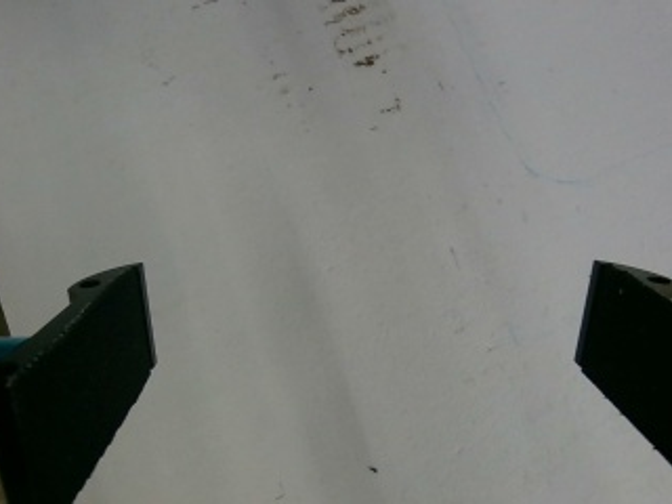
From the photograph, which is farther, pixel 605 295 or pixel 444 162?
pixel 444 162

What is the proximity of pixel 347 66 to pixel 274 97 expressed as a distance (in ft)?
0.16

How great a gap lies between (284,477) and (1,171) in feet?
0.74

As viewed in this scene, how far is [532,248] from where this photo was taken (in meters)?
0.27

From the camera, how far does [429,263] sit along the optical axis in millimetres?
262

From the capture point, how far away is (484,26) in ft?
0.96

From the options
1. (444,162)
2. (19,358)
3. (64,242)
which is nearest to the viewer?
(19,358)

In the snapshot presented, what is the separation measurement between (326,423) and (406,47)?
22.7 cm

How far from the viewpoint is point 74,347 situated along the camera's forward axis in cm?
6.9

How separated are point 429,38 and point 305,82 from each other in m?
0.08

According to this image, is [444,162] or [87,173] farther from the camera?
[444,162]

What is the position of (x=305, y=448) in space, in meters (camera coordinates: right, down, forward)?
(-0.016, 0.102, 0.237)

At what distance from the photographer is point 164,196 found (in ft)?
0.82

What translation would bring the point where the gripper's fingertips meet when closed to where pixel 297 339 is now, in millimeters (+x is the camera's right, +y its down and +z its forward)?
(-25, 41, 133)

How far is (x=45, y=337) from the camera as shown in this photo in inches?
2.60

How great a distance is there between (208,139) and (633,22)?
287 millimetres

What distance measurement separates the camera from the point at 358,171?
10.49 inches

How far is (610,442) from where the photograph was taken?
0.26 m

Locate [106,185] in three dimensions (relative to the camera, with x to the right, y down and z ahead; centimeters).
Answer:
(-12.8, -3.7, 24.7)

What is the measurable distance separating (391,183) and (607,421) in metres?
0.18

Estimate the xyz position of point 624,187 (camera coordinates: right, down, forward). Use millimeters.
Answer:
(176, -39, 286)

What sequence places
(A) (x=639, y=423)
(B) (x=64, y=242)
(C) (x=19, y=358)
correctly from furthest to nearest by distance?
1. (B) (x=64, y=242)
2. (A) (x=639, y=423)
3. (C) (x=19, y=358)

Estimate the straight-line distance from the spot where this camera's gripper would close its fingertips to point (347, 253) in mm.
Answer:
145

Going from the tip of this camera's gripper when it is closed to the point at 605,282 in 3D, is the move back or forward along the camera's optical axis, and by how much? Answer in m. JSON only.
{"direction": "back", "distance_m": 0.022}

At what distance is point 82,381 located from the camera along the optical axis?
0.07 metres

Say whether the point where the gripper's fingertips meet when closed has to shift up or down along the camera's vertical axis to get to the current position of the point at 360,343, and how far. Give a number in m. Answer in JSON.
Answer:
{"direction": "down", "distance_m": 0.043}
